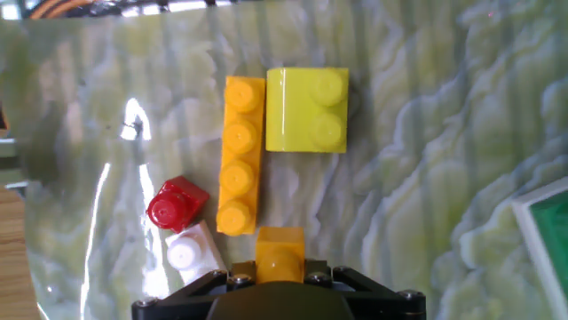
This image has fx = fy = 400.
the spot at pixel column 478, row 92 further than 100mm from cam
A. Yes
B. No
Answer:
A
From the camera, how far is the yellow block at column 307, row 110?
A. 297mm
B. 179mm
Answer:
A
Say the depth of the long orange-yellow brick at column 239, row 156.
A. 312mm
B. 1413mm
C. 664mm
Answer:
A
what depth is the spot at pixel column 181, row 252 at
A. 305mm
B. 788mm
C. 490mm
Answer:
A
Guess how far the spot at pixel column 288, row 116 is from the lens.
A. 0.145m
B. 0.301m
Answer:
B
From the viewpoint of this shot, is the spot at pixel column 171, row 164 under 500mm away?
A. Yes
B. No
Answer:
A
